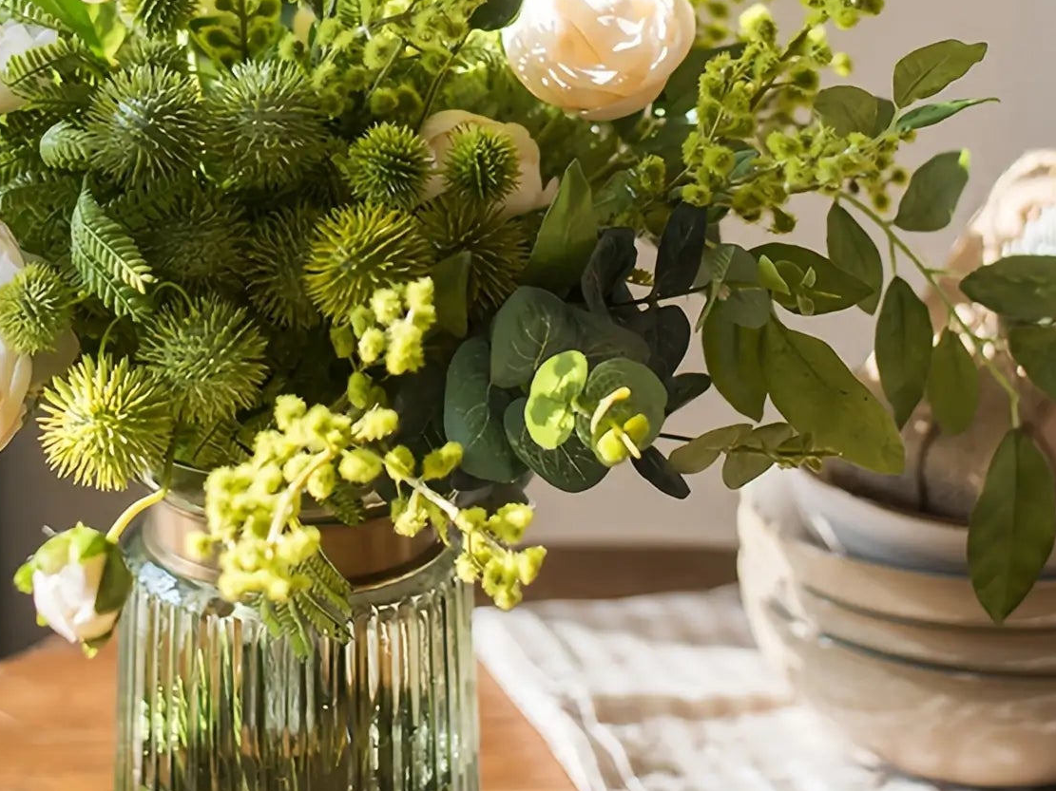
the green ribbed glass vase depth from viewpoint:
113 centimetres
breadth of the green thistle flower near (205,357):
5 centimetres
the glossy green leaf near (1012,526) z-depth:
112 centimetres
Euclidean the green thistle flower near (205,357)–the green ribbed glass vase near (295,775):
22 centimetres
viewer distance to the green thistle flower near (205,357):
99 centimetres
